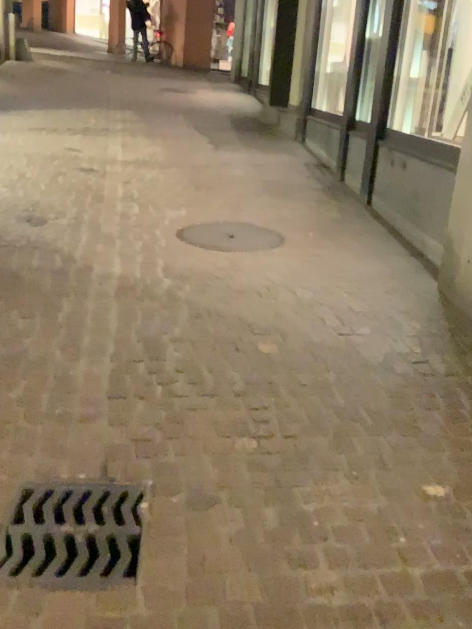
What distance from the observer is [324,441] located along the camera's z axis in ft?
8.93

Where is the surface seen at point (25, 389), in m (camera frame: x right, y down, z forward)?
(-0.77, 0.28, 2.97)

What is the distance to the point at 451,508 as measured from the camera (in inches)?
92.1

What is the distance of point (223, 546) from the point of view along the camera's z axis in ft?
7.04

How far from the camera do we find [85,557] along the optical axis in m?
2.09

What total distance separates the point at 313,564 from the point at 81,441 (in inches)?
37.9

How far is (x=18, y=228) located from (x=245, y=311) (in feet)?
5.85

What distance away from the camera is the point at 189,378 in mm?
3154

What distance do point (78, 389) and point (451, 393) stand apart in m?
1.45

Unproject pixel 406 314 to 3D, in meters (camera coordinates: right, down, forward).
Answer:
(0.85, 0.00, 3.96)

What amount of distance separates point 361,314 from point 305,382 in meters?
0.88

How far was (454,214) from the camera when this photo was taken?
4.25 metres

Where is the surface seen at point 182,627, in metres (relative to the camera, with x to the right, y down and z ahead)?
(-0.13, 0.73, 1.83)

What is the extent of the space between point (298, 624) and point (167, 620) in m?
0.31

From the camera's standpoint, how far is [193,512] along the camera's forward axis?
2306 millimetres

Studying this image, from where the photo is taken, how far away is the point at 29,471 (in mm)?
2479

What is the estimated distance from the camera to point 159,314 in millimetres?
3773
